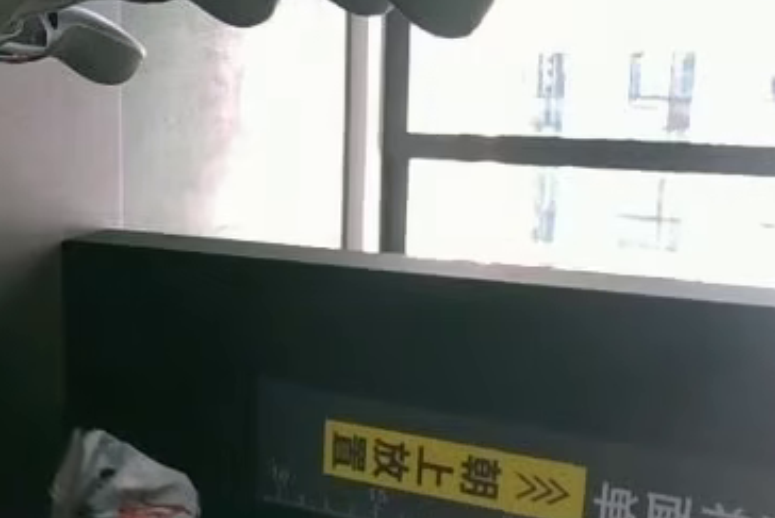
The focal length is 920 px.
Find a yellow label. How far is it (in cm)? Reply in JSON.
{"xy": [533, 489], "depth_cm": 31.9}
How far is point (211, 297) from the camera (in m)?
0.370
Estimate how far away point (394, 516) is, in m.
0.343
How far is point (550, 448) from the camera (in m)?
0.315
